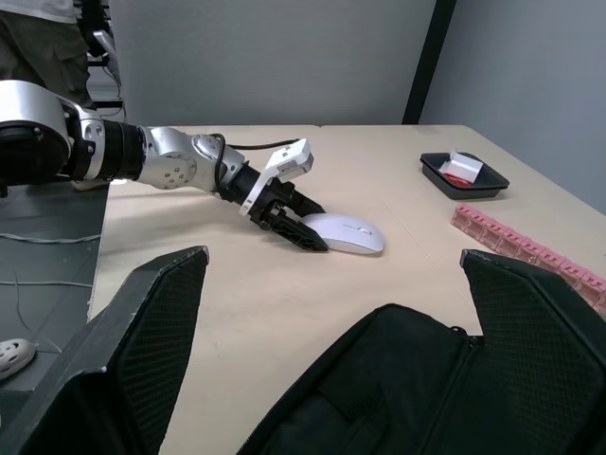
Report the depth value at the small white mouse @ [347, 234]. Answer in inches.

It's about 18.3 inches away.

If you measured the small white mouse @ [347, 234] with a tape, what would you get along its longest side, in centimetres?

Around 9.9 centimetres long.

